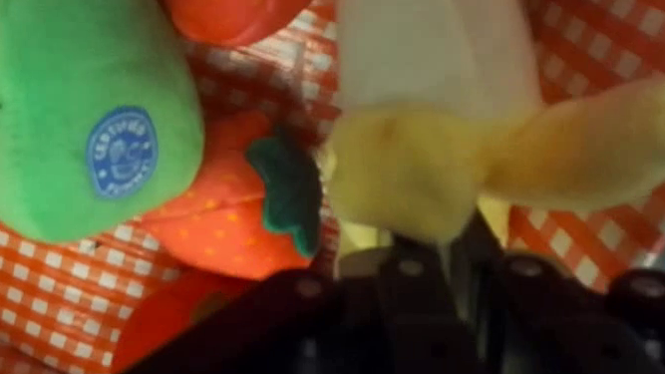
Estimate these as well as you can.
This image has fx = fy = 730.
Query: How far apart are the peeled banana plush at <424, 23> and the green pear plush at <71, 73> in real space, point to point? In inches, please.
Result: About 3.0 in, straight-line.
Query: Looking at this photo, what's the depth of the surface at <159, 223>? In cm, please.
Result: It's roughly 21.2 cm from the lens.
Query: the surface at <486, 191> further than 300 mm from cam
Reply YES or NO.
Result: NO
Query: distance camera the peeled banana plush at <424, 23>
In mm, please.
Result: Roughly 152 mm from the viewpoint.
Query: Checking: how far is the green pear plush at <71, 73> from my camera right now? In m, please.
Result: Somewhere near 0.157 m.
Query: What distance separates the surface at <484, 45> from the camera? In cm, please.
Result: 15.1 cm, roughly.
